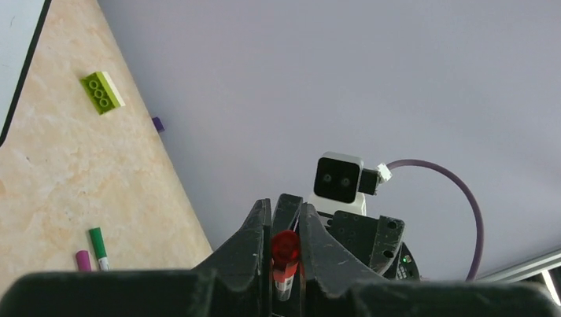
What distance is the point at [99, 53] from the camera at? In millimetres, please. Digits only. 660
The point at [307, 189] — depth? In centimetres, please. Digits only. 81.1
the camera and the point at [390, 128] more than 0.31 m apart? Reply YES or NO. YES.
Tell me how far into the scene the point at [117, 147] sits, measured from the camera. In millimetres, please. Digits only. 581
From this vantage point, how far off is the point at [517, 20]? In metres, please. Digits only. 0.738
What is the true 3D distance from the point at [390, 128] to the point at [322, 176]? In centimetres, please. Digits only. 50.8
